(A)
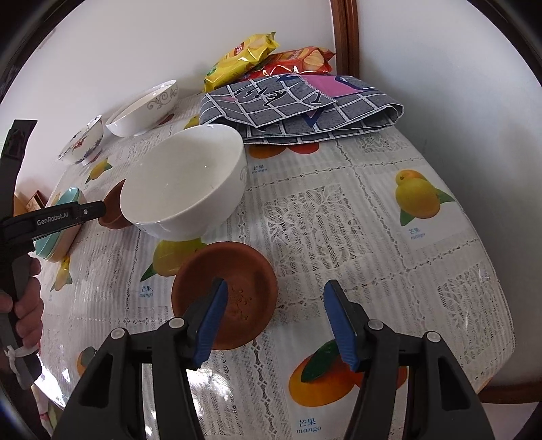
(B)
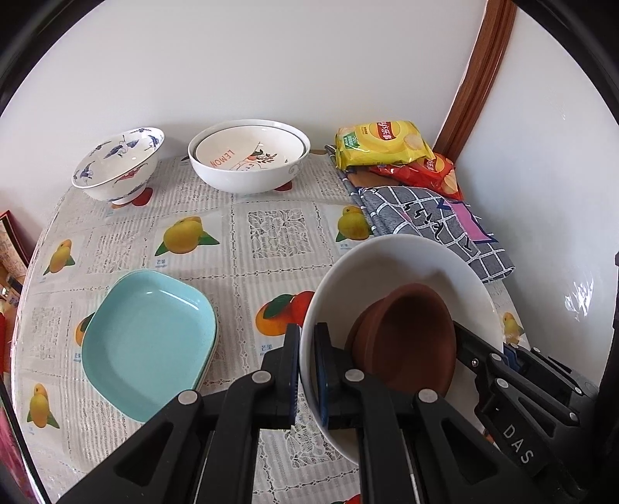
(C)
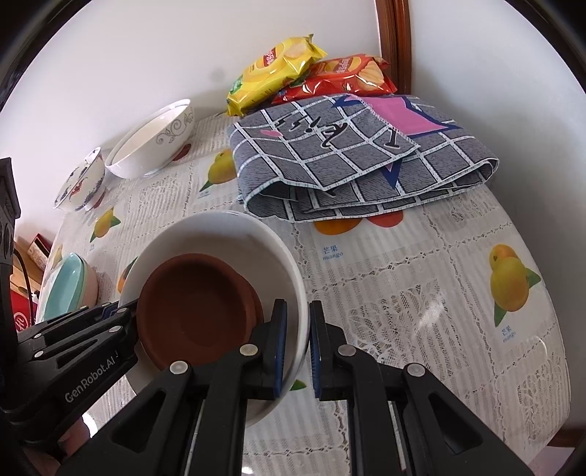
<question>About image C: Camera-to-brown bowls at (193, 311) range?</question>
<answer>About 12.0 centimetres</answer>
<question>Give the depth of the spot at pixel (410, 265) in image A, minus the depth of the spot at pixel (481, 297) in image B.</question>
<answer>2.4 centimetres</answer>
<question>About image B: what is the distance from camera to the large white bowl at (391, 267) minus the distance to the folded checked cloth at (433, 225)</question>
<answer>About -21.5 centimetres</answer>
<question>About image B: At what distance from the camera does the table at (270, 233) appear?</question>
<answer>About 31.9 centimetres</answer>
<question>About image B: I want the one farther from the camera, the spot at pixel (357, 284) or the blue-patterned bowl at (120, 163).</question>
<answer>The blue-patterned bowl at (120, 163)</answer>
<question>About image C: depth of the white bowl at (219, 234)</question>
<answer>About 13.3 centimetres</answer>
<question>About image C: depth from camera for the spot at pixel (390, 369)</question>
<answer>About 7.0 centimetres</answer>
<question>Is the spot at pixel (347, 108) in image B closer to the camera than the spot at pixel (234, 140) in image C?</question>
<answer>No</answer>
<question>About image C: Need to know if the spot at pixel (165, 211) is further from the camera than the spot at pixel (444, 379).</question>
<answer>Yes</answer>
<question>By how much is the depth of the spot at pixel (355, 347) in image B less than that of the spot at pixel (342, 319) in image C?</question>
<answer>5.2 centimetres</answer>
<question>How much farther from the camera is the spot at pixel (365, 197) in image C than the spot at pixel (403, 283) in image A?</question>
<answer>4.8 centimetres</answer>
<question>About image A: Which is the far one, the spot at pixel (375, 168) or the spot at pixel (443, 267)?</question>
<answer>The spot at pixel (375, 168)</answer>
